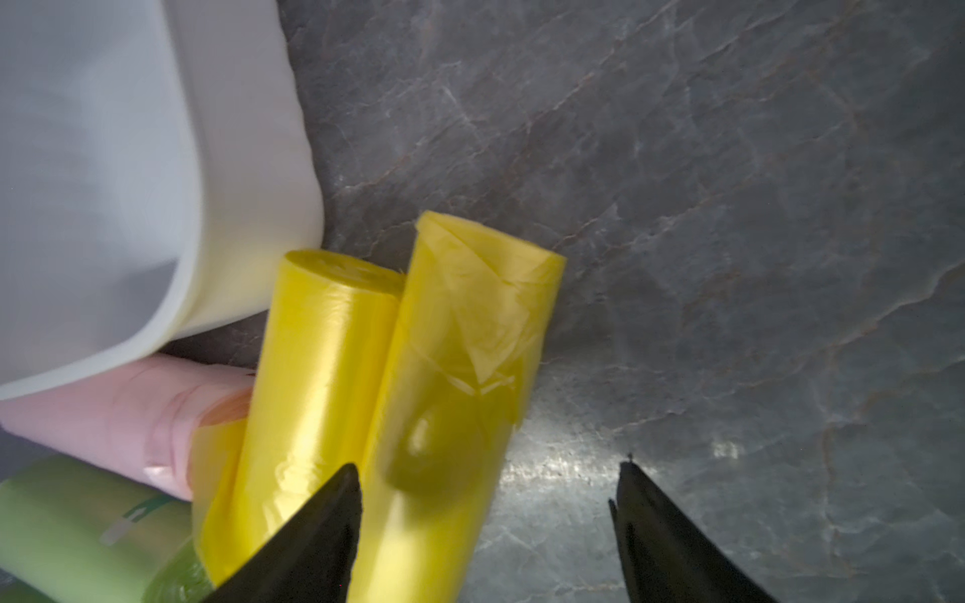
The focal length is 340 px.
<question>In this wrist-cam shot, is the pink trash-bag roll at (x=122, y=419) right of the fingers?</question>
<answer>No</answer>
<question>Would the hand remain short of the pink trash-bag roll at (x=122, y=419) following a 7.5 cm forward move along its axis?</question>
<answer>No</answer>
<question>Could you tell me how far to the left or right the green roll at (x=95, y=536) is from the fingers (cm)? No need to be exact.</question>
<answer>19 cm left</answer>
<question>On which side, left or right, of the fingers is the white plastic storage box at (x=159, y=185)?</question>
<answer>Left</answer>
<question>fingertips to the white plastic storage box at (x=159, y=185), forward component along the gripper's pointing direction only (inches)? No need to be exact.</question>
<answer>5 in</answer>
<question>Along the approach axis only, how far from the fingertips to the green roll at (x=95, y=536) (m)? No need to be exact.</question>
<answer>0.03 m</answer>
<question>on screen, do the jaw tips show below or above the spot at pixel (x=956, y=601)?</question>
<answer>Above</answer>
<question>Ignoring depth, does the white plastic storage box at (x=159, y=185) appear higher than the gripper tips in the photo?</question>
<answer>Yes</answer>
